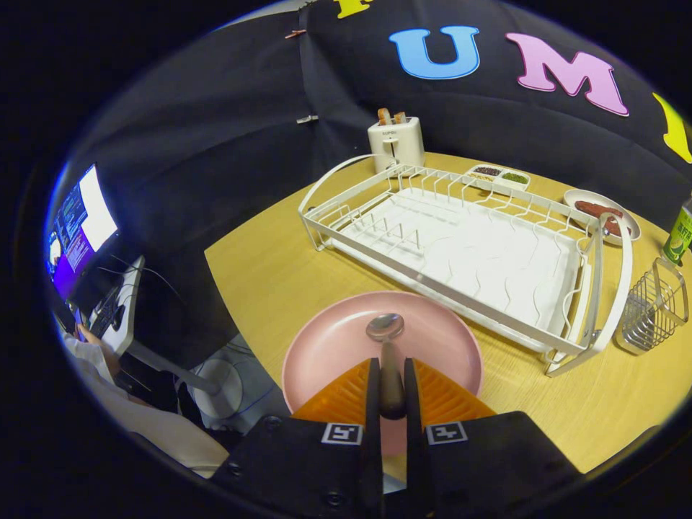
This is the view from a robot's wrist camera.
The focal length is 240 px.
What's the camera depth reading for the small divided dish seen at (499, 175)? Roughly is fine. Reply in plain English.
That's 0.47 m.
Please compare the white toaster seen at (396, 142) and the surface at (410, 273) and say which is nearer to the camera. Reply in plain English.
It looks like the surface at (410, 273) is nearer.
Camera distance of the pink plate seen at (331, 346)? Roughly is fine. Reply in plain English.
0.24 m.
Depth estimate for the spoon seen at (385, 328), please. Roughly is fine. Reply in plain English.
I'd estimate 0.23 m.
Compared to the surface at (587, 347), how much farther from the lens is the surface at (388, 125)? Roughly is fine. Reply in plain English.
It's 0.42 m farther away.
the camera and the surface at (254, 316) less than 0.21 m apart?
no
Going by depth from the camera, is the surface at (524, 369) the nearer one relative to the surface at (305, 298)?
yes
